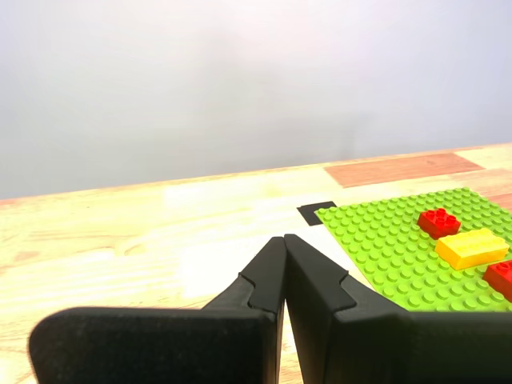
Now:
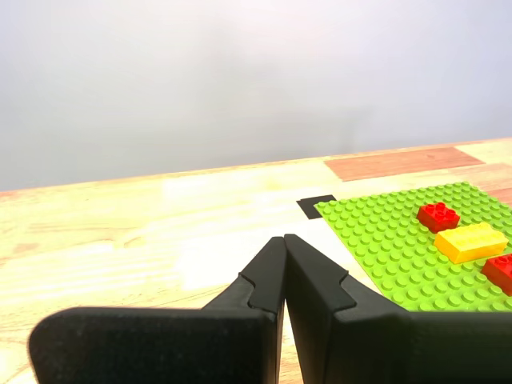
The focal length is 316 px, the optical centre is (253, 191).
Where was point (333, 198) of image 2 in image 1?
[333, 205]
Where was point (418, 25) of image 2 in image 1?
[415, 32]
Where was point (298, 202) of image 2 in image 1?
[298, 208]
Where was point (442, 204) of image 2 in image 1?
[443, 210]
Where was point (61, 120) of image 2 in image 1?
[62, 128]
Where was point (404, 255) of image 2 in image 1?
[405, 261]
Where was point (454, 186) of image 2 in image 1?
[454, 191]
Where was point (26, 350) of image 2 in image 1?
[26, 358]
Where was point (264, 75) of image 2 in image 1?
[264, 82]
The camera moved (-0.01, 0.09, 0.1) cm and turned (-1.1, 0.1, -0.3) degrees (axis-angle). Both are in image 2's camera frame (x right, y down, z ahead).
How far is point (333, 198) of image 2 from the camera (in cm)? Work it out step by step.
Same point in image 1: (333, 205)
Lens distortion: small
Corrected for the turn = (333, 205) rotated by (1.1, -0.1, 0.3) degrees = (332, 199)
Shift in x = 332 - 333 = -1 px, too small to triangulate
Depth ≈ 43.9 cm
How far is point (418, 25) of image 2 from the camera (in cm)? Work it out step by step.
Same point in image 1: (415, 32)
Lens distortion: small
Corrected for the turn = (415, 32) rotated by (1.1, -0.1, 0.3) degrees = (417, 25)
Shift in x = 417 - 418 = -1 px, too small to triangulate
Depth ≈ 102.4 cm
